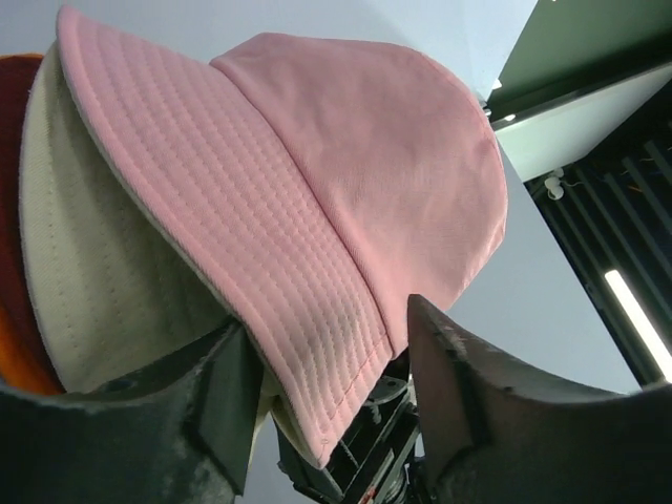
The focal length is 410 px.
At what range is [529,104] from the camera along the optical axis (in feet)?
4.123

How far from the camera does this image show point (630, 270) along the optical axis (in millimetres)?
2070

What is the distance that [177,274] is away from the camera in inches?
5.42

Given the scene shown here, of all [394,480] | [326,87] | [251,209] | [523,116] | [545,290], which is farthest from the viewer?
[523,116]

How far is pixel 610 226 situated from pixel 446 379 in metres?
2.406

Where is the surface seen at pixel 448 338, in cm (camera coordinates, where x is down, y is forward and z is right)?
(2.2, 10.2, 2.7)

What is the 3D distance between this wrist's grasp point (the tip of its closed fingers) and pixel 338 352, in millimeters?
20

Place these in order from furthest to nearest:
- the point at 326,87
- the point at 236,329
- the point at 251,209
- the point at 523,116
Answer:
1. the point at 523,116
2. the point at 326,87
3. the point at 251,209
4. the point at 236,329

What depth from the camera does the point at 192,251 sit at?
119 millimetres

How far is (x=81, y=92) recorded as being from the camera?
120mm

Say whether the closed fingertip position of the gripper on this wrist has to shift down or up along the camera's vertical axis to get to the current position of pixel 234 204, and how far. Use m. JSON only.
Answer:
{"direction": "up", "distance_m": 0.035}

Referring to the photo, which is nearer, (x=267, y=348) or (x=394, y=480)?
(x=267, y=348)

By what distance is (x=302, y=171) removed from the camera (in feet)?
0.524

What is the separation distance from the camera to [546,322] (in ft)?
2.627

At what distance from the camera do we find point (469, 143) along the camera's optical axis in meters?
0.201

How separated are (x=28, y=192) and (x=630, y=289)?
2560 millimetres

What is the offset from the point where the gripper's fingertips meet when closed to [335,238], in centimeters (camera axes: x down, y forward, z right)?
(-2.4, 1.1, 0.0)

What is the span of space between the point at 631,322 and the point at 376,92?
8.394ft

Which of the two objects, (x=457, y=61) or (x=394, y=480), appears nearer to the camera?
(x=394, y=480)

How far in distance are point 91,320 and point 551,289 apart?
856mm

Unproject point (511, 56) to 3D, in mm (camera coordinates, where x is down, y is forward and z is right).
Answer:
(-500, 1040, 434)

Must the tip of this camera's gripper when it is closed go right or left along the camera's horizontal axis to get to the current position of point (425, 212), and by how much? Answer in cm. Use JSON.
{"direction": "right", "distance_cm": 4.1}

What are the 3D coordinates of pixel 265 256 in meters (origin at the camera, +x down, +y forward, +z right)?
(0.002, 0.136, -0.026)

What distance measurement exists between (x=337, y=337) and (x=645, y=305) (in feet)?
8.108

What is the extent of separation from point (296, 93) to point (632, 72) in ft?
5.294

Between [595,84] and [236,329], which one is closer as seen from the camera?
[236,329]

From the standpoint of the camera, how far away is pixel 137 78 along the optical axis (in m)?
0.132
